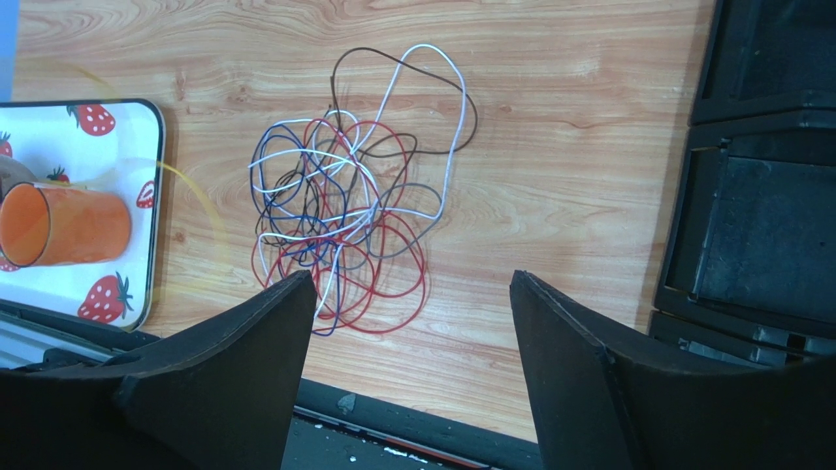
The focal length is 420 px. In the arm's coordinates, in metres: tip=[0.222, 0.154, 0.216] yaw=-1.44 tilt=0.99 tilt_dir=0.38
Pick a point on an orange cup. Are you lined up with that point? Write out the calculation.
Orange cup: pixel (65, 224)
Spot straight below the gripper: (501, 268)
Error right in the picture ≈ -0.422 m
Error up in the picture ≈ 0.044 m
Picture right, in the arm's axes = (cos(yaw), sin(yaw)) = (cos(-1.44), sin(-1.44)) = (0.130, -0.991)
Picture up, in the arm's axes = (-sin(yaw), cos(yaw)) = (0.991, 0.130)
Move = error right * picture right + error up * picture up = -0.422 * (0.130, -0.991) + 0.044 * (0.991, 0.130) = (-0.011, 0.424) m
New position = tip + move = (0.222, 0.154) + (-0.011, 0.424) = (0.211, 0.578) m
Distance to move = sqrt((-0.011)^2 + 0.424^2) = 0.424 m
Lined up (within 0.02 m)? 0.424 >= 0.02, so no
